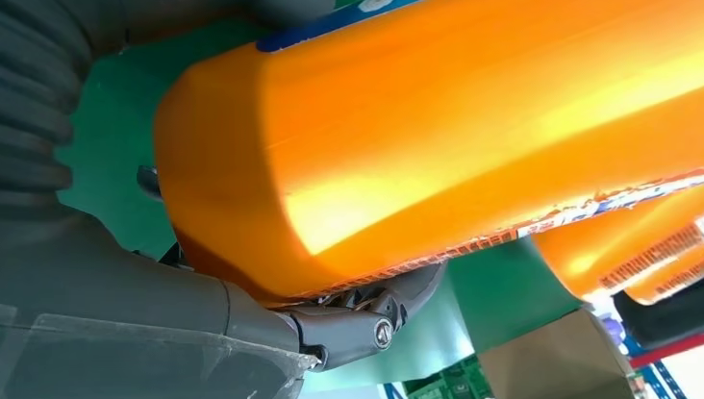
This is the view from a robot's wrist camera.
Question: For this image, determine the depth of the spot at x=578, y=327. [m]
Answer: Around 0.662 m.

Question: At what distance from the camera does the spot at x=684, y=233 appear (m)?
Answer: Around 0.240 m.

Question: From where the camera sits, does the spot at x=634, y=224 lie nearer than the spot at x=685, y=332? Yes or no?
Answer: Yes.

